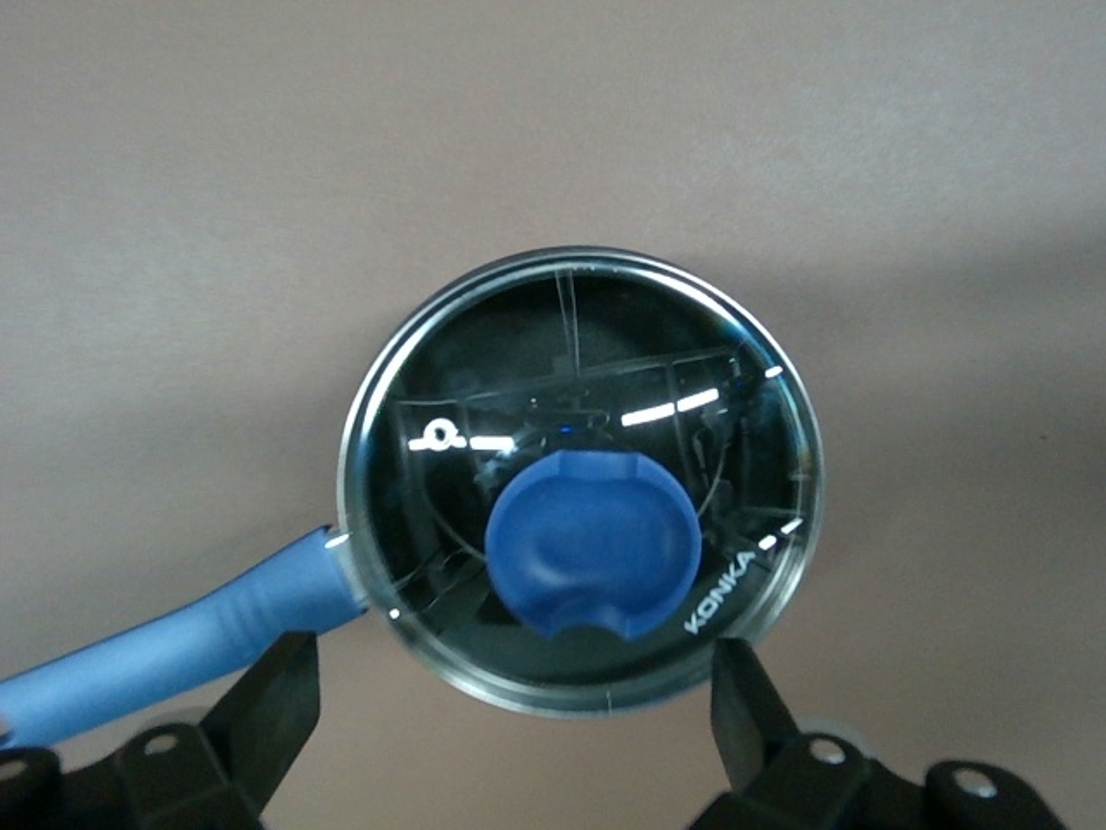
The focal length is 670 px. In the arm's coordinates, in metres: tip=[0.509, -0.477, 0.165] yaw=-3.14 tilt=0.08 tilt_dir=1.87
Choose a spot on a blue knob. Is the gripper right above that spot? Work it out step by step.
Blue knob: pixel (591, 549)
Where the gripper would land: (520, 620)
Offset right in the picture: about 0.021 m
Offset up in the picture: about 0.020 m
Picture right, in the arm's axes = (cos(yaw), sin(yaw)) = (cos(-3.14), sin(-3.14)) = (-1.000, -0.002)
Picture up, in the arm's axes = (-sin(yaw), cos(yaw)) = (0.002, -1.000)
Move = offset right * picture right + offset up * picture up = 0.021 * (-1.000, -0.002) + 0.020 * (0.002, -1.000) = (-0.021, -0.020) m
New position = tip + move = (0.509, -0.477) + (-0.021, -0.020) = (0.488, -0.497) m
Length of the move = sqrt((-0.021)^2 + (-0.020)^2) = 0.029 m
Lined up (within 0.02 m)? 0.029 >= 0.02, so no
